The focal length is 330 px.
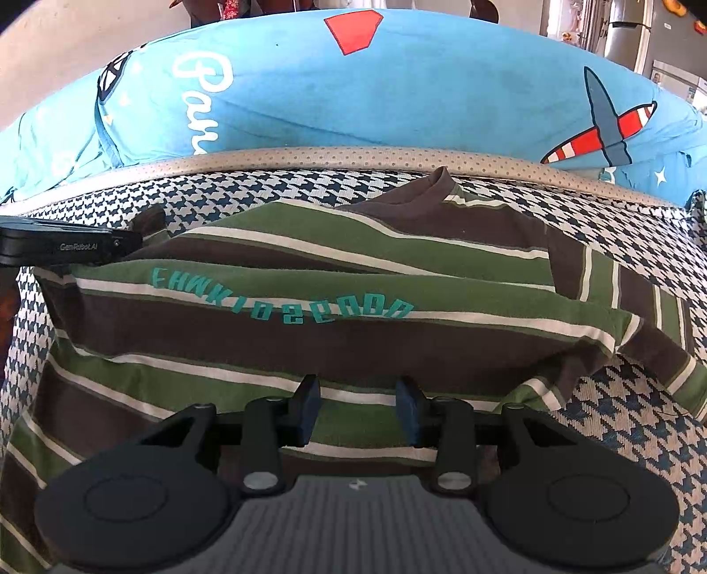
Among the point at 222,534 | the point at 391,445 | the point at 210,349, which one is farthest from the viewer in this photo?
the point at 210,349

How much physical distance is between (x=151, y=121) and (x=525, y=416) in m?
0.458

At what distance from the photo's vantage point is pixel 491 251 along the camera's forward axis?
211 mm

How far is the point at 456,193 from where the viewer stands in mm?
249

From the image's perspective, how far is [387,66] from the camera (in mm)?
268

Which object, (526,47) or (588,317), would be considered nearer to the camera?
(588,317)

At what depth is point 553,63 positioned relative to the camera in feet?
0.776

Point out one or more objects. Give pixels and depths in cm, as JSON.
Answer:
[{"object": "houndstooth sofa seat", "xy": [619, 247], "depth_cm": 23.1}, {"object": "big blue cushion", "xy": [397, 88], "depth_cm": 28.2}]

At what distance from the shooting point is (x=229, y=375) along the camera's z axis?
0.553 ft

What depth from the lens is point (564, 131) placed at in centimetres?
27.7

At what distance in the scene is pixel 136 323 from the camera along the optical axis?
0.543 feet

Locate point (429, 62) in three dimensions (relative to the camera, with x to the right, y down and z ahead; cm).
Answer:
(7.5, -24.9, 26.1)

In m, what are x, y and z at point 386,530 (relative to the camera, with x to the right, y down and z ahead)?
(0.005, 0.037, 0.045)

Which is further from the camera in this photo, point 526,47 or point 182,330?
point 526,47

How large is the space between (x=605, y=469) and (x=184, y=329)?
0.193m

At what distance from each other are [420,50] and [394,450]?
1.148 feet

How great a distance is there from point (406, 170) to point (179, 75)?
0.960 feet

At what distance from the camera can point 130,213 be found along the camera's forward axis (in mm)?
279
